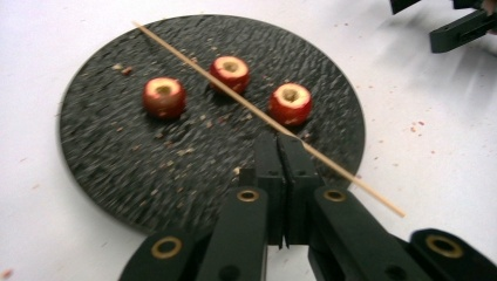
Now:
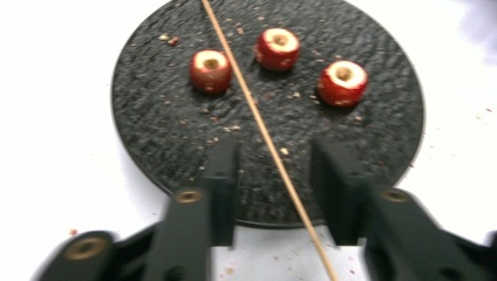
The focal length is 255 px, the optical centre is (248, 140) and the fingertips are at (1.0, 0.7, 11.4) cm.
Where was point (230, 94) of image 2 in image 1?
[184, 119]
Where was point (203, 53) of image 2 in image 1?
[156, 80]
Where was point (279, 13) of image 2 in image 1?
[231, 43]
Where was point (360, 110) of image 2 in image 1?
[309, 128]
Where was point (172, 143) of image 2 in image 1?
[124, 169]
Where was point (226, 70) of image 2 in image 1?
[179, 96]
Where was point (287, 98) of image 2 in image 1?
[240, 120]
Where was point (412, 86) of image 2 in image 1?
[352, 104]
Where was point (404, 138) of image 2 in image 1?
[349, 151]
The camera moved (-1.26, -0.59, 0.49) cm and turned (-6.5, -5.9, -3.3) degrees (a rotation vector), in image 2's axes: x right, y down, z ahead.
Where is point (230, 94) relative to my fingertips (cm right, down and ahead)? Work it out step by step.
Match in image 1: (184, 119)
Lens distortion: small
Without the rotation = (184, 119) rotated by (6.5, 5.9, 3.3) degrees = (213, 87)
Shift in x = 213 - 230 = -17 px
Pixels from centre = 213 - 248 = -35 px
Depth = (focal length * move right - pixels from centre * move ahead) / shift = (255 * (-1.26) - (-35) * 0.49) / (-17) = (-321.3 - (-17.15)) / (-17) = -304.15 / (-17) = 17.9 cm
Right of the camera = (x - centre x) * depth / focal length = (230 - 248) * 17.9 / 255 = -1.3 cm
Down from the camera = (y - centre y) * depth / focal length = (94 - 140) * 17.9 / 255 = -3.2 cm
Offset = (right, down, depth) - fingertips = (-1.3, -3.2, 17.9) - (1.0, 0.7, 11.4) = (-2.3, -3.9, 6.5) cm
Between the fingers? no
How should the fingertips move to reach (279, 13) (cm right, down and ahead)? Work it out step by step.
Match in image 1: (231, 43)
Lens distortion: small
Without the rotation = (231, 43) rotated by (6.5, 5.9, 3.3) degrees = (264, 8)
Shift in x = 264 - 279 = -15 px
Pixels from centre = 264 - 248 = 16 px
Depth = (focal length * move right - pixels from centre * move ahead) / shift = (255 * (-1.26) - 16 * 0.49) / (-15) = (-321.3 - 7.84) / (-15) = -329.14 / (-15) = 21.9 cm
Right of the camera = (x - centre x) * depth / focal length = (279 - 248) * 21.9 / 255 = 2.7 cm
Down from the camera = (y - centre y) * depth / focal length = (13 - 140) * 21.9 / 255 = -10.9 cm
Offset = (right, down, depth) - fingertips = (2.7, -10.9, 21.9) - (1.0, 0.7, 11.4) = (1.7, -11.6, 10.5) cm
Between the fingers? no
